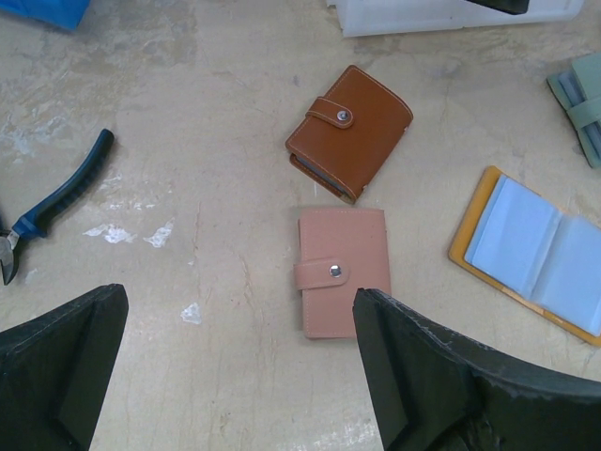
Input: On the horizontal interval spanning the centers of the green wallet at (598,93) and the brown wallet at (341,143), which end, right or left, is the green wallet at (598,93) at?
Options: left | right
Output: right
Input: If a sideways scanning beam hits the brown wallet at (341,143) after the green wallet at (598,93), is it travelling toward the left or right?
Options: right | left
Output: left
